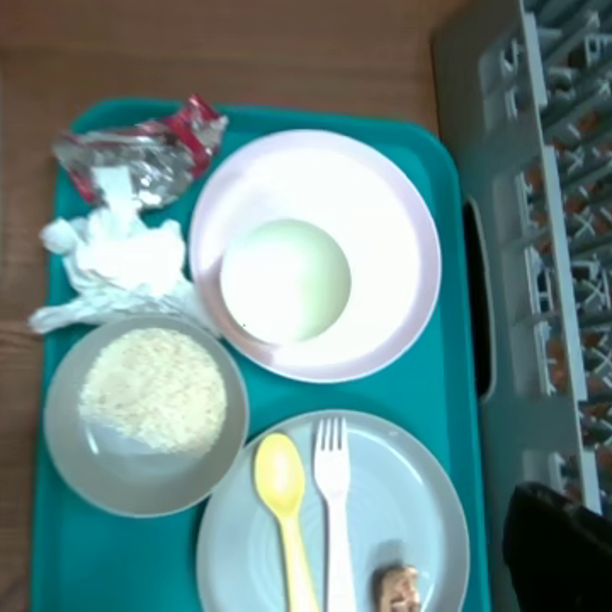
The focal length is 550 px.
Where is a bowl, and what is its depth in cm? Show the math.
Position in the image: (143, 483)
Edges: (45, 416), (247, 416)
Span in the image = 247 − 45 = 202 px
Actual span ≈ 12.2 cm
Depth = focal length × actual span / span in the image = 550 × 12.2 / 202 = 33.2 cm
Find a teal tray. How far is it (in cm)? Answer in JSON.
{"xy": [113, 563], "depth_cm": 35.6}
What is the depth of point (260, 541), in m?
0.370
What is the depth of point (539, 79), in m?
0.359
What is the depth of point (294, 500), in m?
0.370
